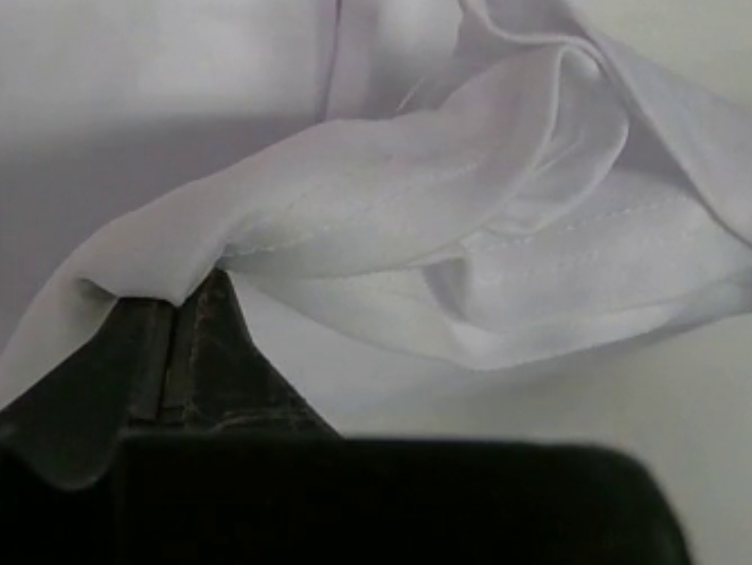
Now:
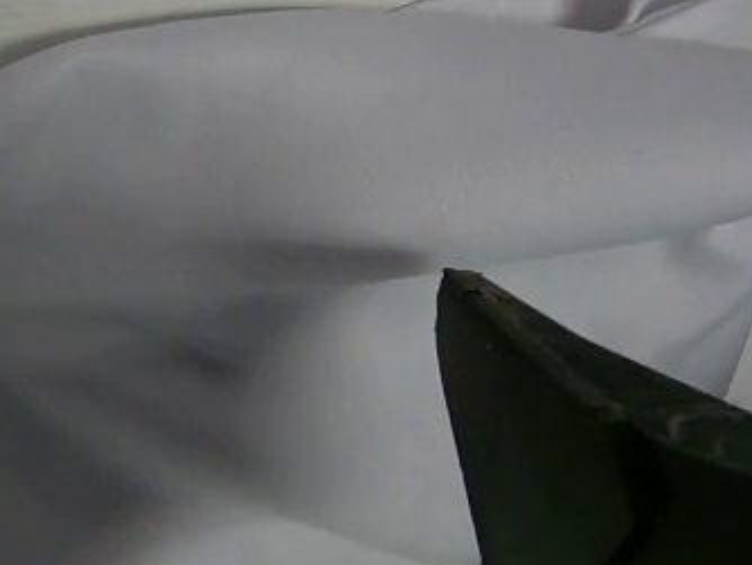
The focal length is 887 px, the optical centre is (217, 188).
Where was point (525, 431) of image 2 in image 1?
on the gripper
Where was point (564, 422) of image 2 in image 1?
on the gripper
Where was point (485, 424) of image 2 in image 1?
on the gripper
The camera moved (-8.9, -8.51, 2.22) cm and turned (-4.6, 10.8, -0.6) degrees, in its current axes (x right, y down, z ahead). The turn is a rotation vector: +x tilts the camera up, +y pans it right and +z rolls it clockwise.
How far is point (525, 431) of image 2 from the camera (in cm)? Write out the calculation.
In image 1: it moves with the camera, so can't triangulate
Estimated depth ≈ 10.5 cm
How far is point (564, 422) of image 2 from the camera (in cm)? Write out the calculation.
In image 1: it moves with the camera, so can't triangulate
Estimated depth ≈ 9.3 cm
